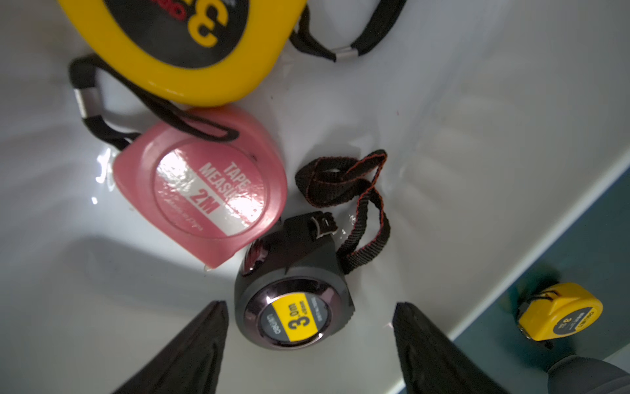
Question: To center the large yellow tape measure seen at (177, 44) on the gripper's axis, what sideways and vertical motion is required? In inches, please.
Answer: left: 1.5, up: 3.7

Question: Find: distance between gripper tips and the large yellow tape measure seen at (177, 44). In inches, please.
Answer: 4.0

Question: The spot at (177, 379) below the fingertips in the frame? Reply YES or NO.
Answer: YES

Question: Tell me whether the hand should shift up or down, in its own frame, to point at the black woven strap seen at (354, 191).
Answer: up

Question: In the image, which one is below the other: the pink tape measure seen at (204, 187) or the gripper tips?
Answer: the gripper tips

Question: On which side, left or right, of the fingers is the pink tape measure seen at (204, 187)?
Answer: left

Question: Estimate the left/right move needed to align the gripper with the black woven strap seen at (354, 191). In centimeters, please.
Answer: right: 2.1

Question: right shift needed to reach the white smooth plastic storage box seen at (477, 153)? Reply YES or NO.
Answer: YES

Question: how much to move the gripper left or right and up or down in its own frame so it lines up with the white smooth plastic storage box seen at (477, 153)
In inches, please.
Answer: right: 2.7, up: 2.4

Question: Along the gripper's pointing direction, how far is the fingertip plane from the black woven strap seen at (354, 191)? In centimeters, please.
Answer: 3.6

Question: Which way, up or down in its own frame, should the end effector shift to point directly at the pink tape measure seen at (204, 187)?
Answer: up

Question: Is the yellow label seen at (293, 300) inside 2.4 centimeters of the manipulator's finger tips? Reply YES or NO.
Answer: YES

